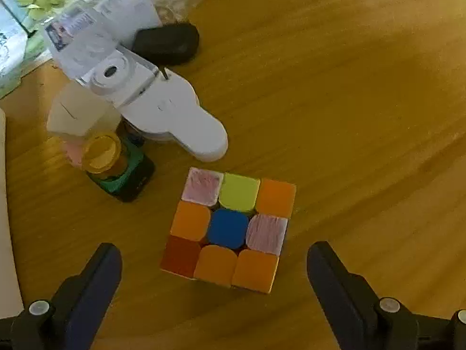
Input: The colour cube at pixel (228, 230) width? No need to be exact. Don't use digits.
Output: Fifty-eight millimetres
Input: Looking at this photo, what's the depth of the colour cube at pixel (228, 230)? No need to be exact. Don't use digits.
Output: One hundred forty-seven millimetres
